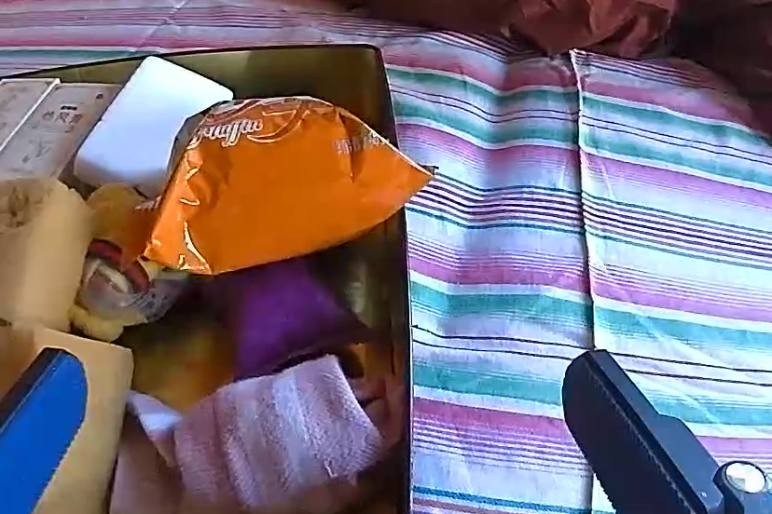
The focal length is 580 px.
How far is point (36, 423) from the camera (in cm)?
8.6
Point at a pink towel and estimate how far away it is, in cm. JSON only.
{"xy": [270, 440], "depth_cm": 16.3}
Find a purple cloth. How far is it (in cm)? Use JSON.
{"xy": [280, 305], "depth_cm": 21.6}
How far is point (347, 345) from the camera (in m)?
0.210
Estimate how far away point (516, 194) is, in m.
0.304
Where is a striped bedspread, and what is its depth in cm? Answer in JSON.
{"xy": [699, 277], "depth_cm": 25.4}
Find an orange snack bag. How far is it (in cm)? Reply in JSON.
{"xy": [275, 184], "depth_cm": 20.6}
